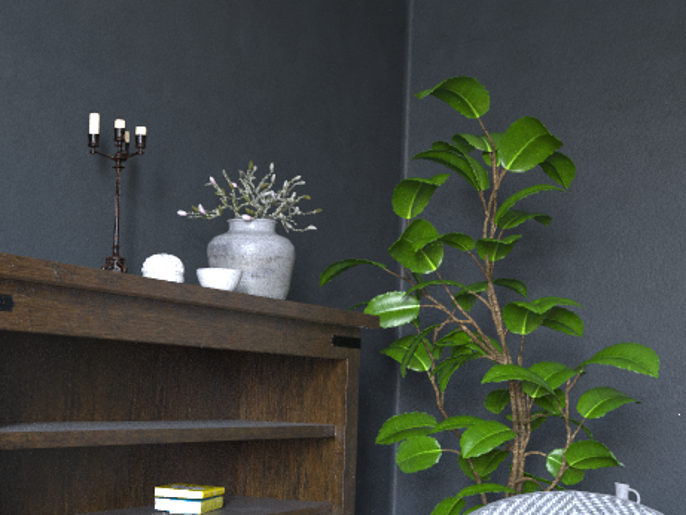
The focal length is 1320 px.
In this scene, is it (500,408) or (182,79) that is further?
(500,408)

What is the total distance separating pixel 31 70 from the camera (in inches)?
125

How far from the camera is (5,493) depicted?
296 centimetres

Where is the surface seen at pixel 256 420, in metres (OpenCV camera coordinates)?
(-0.26, 0.49, 3.98)

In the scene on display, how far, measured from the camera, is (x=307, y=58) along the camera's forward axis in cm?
459

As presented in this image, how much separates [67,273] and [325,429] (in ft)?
4.64

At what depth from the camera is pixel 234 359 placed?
398cm

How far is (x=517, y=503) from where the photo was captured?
6.18 ft

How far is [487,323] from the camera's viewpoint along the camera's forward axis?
5179 millimetres

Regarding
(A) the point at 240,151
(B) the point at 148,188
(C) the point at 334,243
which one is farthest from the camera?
(C) the point at 334,243

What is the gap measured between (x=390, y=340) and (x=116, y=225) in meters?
2.18

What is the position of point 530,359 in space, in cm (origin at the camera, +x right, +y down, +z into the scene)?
(71, 39, 509)

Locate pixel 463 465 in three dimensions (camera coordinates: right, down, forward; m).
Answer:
(0.40, 0.68, 4.34)

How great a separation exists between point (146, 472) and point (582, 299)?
213 cm

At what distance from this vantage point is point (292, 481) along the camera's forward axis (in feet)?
12.8

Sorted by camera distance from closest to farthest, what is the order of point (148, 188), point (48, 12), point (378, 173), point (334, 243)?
point (48, 12)
point (148, 188)
point (334, 243)
point (378, 173)

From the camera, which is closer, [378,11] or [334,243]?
[334,243]

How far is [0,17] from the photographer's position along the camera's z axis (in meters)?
3.07

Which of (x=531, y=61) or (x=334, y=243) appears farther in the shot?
(x=531, y=61)

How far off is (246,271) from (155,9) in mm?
781

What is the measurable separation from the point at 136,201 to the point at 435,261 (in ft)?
3.17

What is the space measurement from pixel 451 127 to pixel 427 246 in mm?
1408

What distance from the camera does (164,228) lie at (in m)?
3.71
